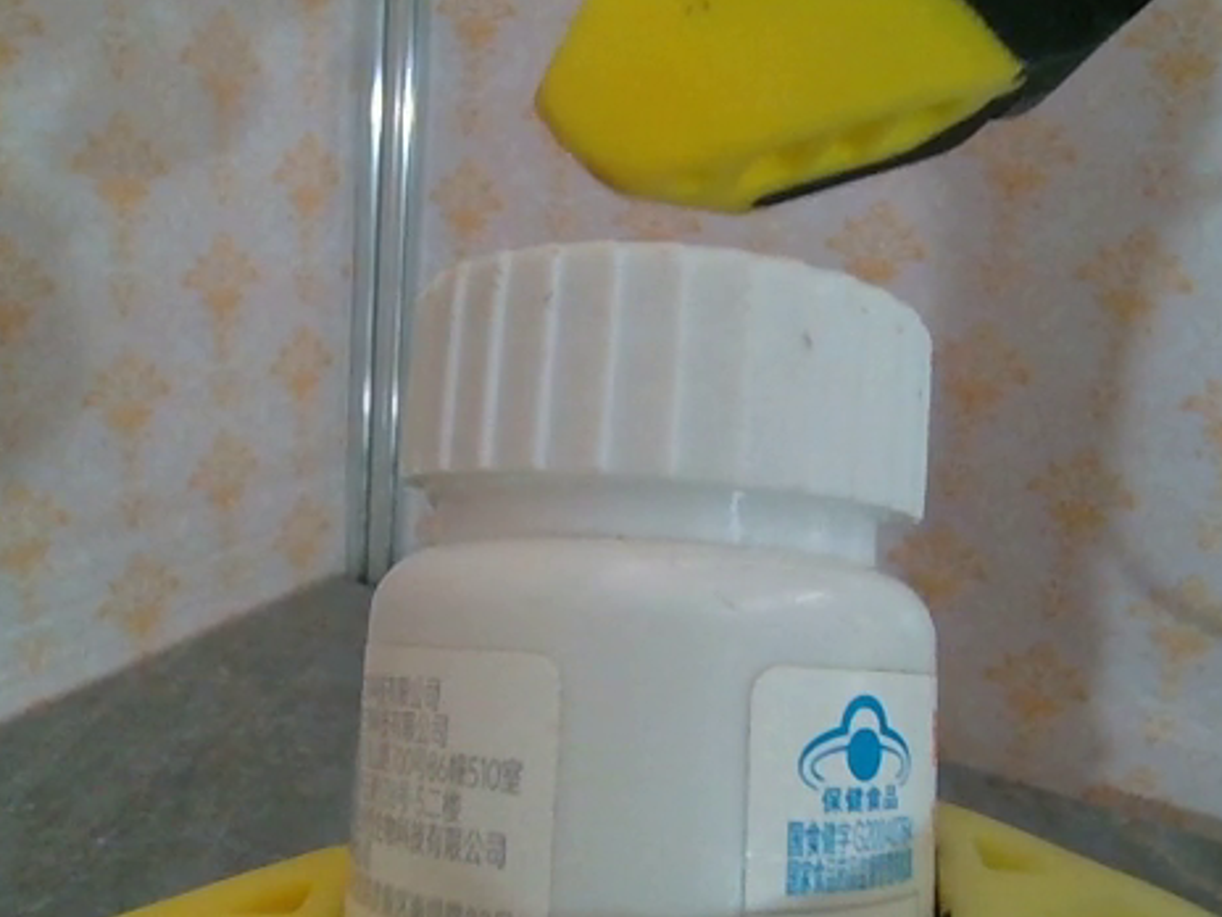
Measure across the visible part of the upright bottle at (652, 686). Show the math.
Physical size ~ 3.9 cm
Edges: (363, 680), (935, 692)
Size in pixels = sqrt((935 - 363)**2 + (692 - 680)**2) = 572 px
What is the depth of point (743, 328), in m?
0.065
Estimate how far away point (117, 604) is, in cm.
60.7
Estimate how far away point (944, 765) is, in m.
0.604
